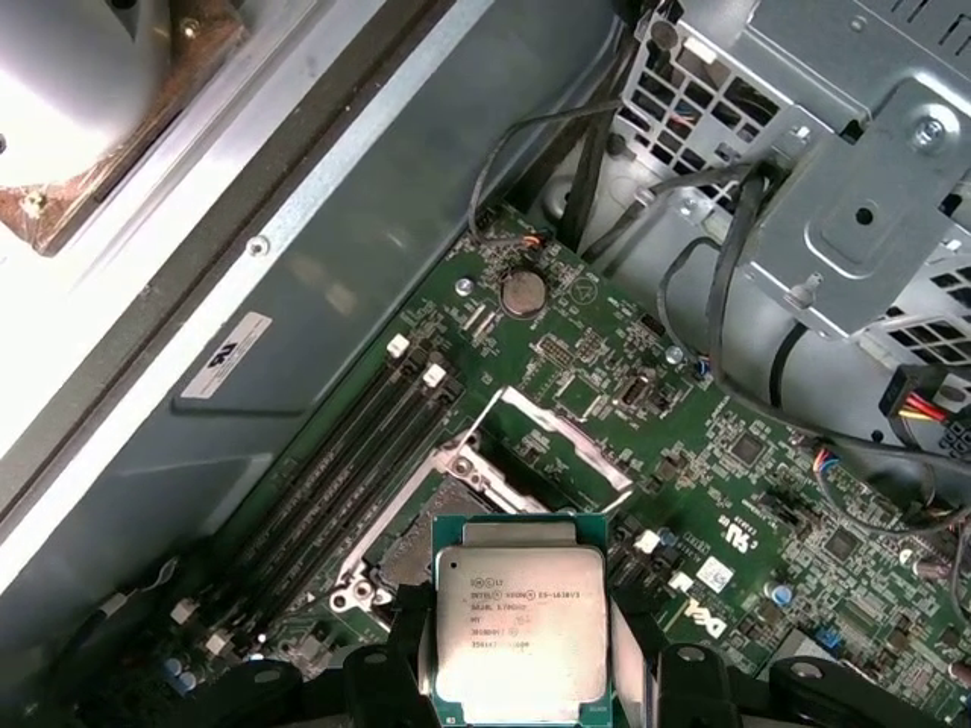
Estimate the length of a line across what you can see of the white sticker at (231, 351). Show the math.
Actual size ≈ 3.1 cm
Opposite edges: (194, 398), (261, 314)
Size in pixels = sqrt((261 - 194)^2 + (398 - 314)^2) = 107 px
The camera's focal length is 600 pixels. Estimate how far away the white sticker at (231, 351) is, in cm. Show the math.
Depth = focal length * actual size / size in pixels = 600 * 3.1 / 107 = 17.4 cm
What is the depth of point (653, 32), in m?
0.21
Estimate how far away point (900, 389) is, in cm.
23.0
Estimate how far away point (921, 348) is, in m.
0.27
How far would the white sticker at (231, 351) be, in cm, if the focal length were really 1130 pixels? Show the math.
Depth = focal length * actual size / size in pixels = 1130 * 3.1 / 107 = 32.7 cm
